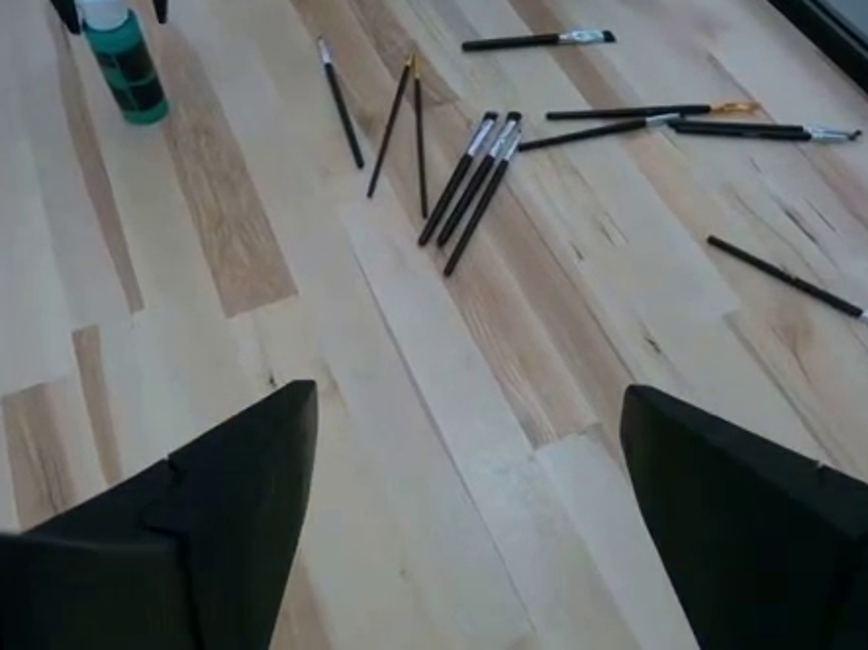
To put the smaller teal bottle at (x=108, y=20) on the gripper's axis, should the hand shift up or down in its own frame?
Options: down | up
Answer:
up
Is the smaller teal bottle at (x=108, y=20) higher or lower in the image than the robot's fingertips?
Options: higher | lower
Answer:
higher
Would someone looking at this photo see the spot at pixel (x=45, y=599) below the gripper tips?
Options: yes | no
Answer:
yes
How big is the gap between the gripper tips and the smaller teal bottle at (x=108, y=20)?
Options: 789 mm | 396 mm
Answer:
396 mm
